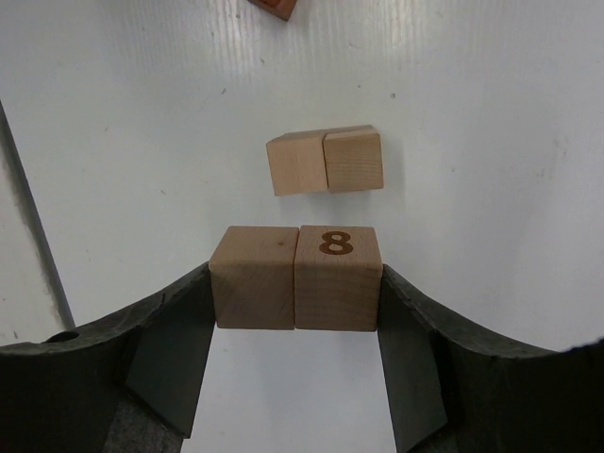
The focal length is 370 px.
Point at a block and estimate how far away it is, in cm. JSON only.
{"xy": [338, 266], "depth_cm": 12.5}
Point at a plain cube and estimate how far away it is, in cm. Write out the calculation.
Position in the image: (353, 151)
Edge pixels: (326, 163), (380, 156)
Size in pixels = √((380 - 326)² + (163 - 156)²) = 54 px
Real size ≈ 2.9 cm
Distance = focal length × real size / size in pixels = 370 × 2.9 / 54 = 19.9 cm
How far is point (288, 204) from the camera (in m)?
0.271
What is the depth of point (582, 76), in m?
0.224
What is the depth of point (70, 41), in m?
0.248
